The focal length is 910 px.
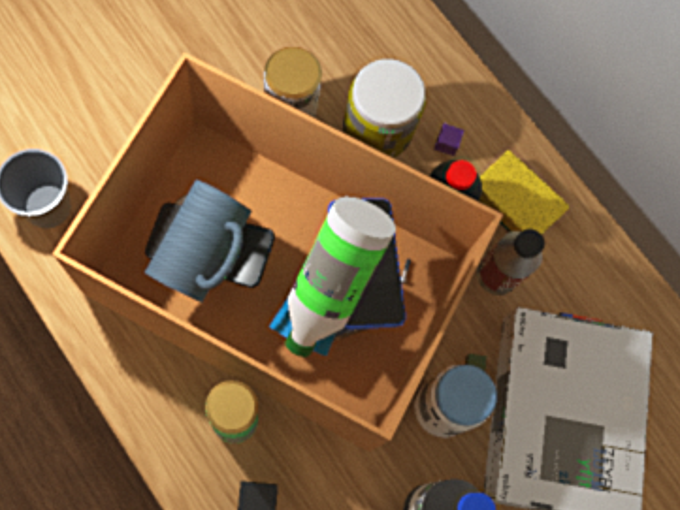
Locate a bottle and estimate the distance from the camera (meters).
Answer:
(511, 262), 1.004 meters

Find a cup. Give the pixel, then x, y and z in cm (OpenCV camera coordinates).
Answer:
(34,187), at (-36.9, -8.2, 108.0)

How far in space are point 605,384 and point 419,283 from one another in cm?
23.6

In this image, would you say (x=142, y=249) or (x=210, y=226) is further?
(x=142, y=249)

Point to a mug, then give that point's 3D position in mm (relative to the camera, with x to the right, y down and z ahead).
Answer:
(200, 241), at (-146, -14, 947)

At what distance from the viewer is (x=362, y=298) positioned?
95.2cm

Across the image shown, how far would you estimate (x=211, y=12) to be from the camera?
1177 mm

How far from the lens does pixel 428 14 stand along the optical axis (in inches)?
47.39

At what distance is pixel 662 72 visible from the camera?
3.353 ft

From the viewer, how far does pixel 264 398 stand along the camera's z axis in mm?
1048

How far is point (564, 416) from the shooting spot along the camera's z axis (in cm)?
101.4

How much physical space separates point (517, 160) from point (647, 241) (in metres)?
0.255

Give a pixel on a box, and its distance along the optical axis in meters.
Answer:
(569, 418), 1.014 meters

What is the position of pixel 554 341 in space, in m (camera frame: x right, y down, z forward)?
(0.238, 0.096, 1.036)

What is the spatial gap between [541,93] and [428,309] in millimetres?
370

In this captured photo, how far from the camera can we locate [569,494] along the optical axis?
99.2 cm

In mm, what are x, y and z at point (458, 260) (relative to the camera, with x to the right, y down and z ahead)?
(142, 6, 1111)

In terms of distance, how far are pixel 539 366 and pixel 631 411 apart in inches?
4.30

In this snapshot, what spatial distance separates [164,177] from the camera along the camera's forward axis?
110.6cm

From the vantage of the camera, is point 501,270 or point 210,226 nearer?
point 210,226
